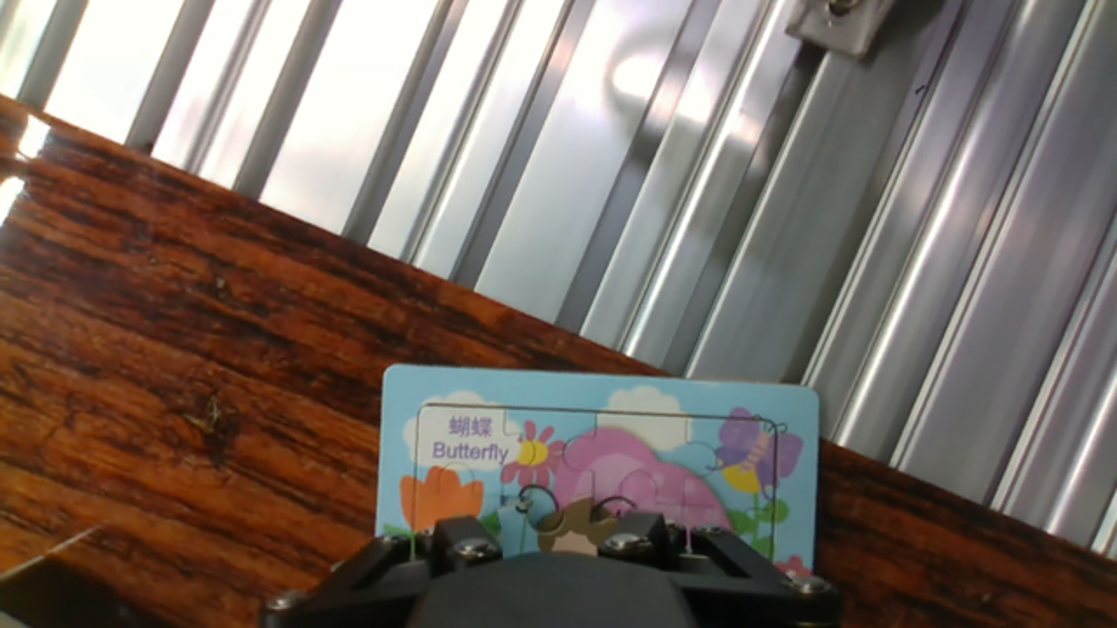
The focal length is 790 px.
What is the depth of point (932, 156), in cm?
27.3
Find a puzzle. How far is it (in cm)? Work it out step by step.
Position in the image: (541, 452)
Opposite edges: (380, 456), (816, 479)
Size in the image = √((816 − 380)² + (479 − 456)²) = 437 px
Real size ≈ 14.8 cm
Depth = focal length × real size / size in the image = 790 × 14.8 / 437 = 26.8 cm
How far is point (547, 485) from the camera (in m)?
0.268
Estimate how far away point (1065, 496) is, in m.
0.275
